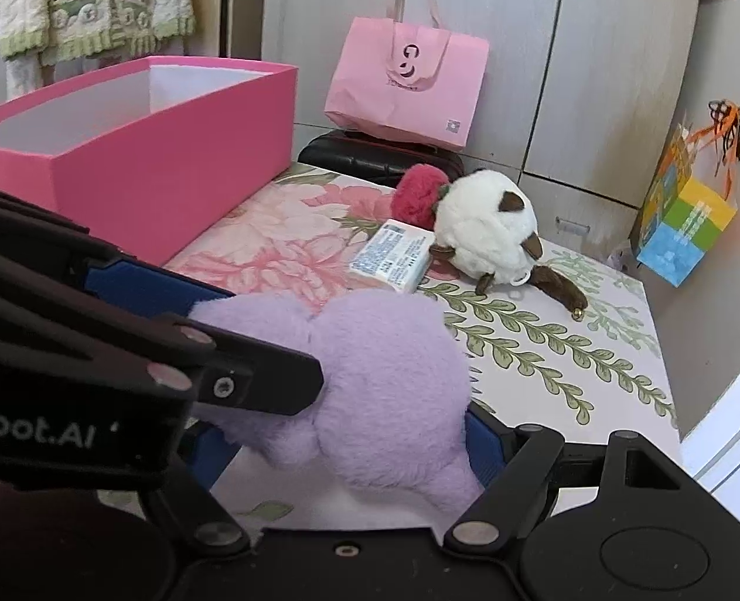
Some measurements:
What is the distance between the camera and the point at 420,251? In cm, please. Roughly 30.5 cm.
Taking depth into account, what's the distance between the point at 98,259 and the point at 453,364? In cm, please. Roughly 11.6 cm.
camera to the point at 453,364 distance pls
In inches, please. Roughly 5.2 in.
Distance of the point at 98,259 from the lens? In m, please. Roughly 0.116 m.
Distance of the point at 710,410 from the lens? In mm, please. Roughly 493 mm.
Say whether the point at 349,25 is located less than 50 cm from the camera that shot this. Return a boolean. False
